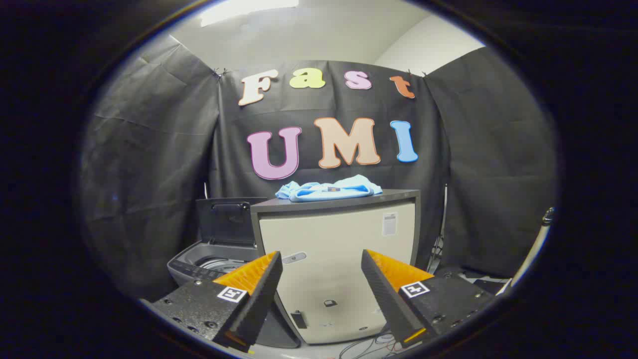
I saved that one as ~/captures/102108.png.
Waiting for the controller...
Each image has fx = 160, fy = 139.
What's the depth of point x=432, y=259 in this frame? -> It's 86.7 cm away.
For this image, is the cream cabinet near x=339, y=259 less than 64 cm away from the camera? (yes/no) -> yes
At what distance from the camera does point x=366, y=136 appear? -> It's roughly 80.3 cm from the lens.
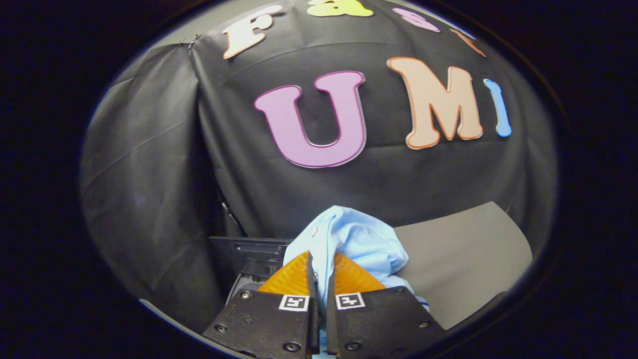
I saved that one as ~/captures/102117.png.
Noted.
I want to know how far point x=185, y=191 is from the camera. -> It's 33.8 cm away.
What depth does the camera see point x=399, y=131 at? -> About 36.7 cm.
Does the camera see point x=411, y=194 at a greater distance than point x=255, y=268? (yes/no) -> yes
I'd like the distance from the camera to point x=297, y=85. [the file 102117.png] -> The depth is 33.1 cm.
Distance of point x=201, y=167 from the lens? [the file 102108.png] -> Point x=201, y=167 sits about 64.6 cm away.
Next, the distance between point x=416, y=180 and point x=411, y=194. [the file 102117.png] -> Estimated: 5.6 cm.
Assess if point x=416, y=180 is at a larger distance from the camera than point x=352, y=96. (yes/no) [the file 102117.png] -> yes
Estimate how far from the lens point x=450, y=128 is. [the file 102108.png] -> Roughly 78.1 cm from the viewpoint.
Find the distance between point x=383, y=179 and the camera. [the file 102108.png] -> Maybe 82.3 cm.
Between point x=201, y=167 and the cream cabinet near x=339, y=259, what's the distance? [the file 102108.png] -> The distance is about 79.3 cm.
